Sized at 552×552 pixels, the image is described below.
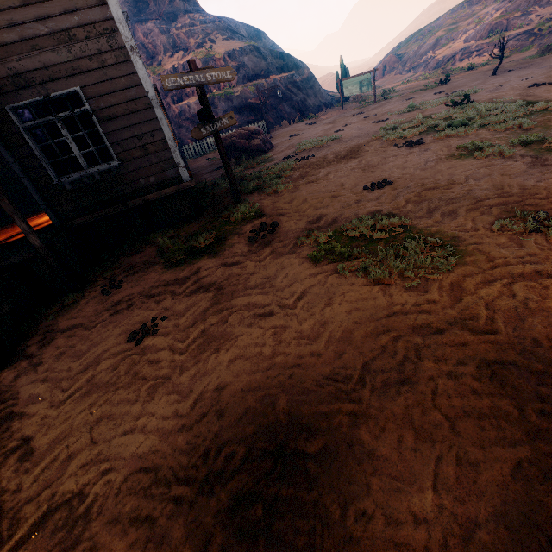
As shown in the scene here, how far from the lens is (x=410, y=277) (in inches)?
134

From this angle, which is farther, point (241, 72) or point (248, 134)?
point (241, 72)

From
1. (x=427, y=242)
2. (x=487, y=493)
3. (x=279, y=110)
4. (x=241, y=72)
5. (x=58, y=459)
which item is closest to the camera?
(x=487, y=493)

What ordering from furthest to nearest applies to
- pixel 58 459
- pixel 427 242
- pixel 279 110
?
1. pixel 279 110
2. pixel 427 242
3. pixel 58 459

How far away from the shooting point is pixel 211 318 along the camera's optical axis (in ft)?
11.8

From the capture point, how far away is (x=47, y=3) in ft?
16.3

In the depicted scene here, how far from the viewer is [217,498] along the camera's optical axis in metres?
1.89

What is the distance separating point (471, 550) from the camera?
145cm

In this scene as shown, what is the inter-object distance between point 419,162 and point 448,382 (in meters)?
6.52

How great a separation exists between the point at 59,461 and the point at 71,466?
17 centimetres

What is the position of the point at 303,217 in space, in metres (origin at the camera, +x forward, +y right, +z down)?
(5.79, 0.57, -1.22)

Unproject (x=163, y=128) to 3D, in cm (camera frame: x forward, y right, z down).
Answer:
(630, -257, -336)

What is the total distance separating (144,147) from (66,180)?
6.05 feet

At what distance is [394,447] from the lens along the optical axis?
6.33 feet

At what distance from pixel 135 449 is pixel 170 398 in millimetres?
479

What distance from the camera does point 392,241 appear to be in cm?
420

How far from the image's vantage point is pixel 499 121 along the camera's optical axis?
26.8 ft

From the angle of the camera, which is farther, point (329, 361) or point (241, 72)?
point (241, 72)

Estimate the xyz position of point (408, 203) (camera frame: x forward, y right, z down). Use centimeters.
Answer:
(523, 251, -138)

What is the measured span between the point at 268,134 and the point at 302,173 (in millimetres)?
12138

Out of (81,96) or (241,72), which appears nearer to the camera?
(81,96)

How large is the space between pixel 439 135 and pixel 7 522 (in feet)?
36.7

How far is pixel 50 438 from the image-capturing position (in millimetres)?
2691
